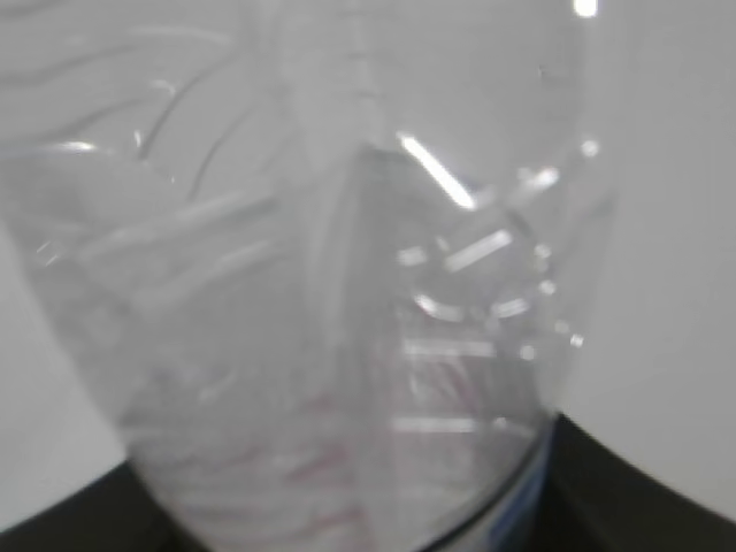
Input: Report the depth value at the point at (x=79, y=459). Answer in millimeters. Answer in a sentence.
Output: Along the camera's viewing axis, the point at (x=79, y=459) is 297 mm out.
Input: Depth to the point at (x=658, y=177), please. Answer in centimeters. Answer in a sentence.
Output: In this image, the depth of the point at (x=658, y=177) is roughly 28.7 cm.
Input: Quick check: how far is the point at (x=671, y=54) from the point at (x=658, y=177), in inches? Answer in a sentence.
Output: The direct distance between the point at (x=671, y=54) and the point at (x=658, y=177) works out to 3.0 in.
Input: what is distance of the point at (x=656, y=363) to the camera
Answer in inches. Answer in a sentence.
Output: The camera sees the point at (x=656, y=363) at a depth of 10.3 in.
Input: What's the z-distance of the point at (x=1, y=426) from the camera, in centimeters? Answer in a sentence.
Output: The estimated depth of the point at (x=1, y=426) from the camera is 27.4 cm.
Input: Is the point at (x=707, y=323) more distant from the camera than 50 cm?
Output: no
